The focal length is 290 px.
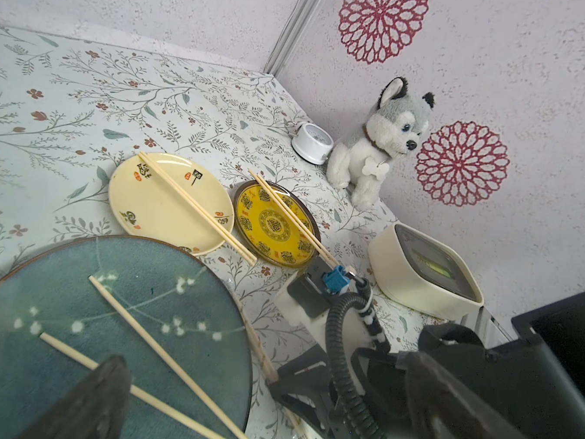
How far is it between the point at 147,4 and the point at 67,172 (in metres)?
0.38

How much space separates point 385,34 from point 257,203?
0.51m

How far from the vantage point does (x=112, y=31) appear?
49.7 centimetres

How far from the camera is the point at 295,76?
827 mm

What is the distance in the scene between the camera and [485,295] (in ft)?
2.23

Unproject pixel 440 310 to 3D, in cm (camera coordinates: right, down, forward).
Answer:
(24.4, 14.0, 51.2)

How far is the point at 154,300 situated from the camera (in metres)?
0.27

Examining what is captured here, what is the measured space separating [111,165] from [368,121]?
453 mm

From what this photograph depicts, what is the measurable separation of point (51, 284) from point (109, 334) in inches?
2.31

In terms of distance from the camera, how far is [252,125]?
578 mm

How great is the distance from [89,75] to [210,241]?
30.1cm

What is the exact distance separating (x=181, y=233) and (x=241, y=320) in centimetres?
11.9

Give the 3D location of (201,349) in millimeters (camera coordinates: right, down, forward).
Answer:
(-85, 111, 269)

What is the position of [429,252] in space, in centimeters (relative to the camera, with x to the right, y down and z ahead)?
(24.2, 5.3, 54.4)

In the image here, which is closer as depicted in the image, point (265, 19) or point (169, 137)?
point (169, 137)

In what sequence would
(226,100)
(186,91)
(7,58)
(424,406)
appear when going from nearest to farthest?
(424,406) < (7,58) < (186,91) < (226,100)

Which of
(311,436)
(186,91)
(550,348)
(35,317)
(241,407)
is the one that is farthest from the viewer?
(186,91)

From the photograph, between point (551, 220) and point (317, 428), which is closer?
point (317, 428)

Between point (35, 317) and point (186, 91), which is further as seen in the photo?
point (186, 91)

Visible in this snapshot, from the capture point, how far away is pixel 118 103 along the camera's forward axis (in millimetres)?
403

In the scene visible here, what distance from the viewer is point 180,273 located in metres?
0.29

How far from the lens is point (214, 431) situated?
237 millimetres

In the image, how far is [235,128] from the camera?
538 mm
